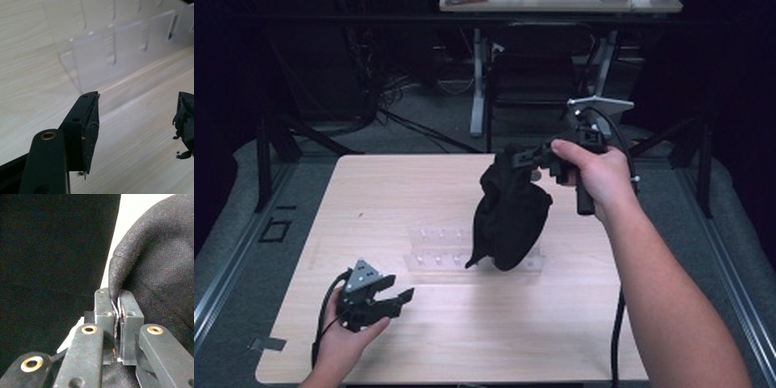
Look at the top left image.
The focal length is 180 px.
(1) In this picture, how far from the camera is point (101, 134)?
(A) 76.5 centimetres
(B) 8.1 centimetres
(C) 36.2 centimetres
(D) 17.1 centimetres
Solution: D
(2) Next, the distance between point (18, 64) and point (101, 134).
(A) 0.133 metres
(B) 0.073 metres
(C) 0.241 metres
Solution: A
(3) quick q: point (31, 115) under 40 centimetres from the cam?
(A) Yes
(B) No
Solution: A
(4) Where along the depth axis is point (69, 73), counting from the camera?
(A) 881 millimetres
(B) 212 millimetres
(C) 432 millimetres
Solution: B
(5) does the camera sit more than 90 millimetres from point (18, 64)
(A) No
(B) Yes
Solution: B
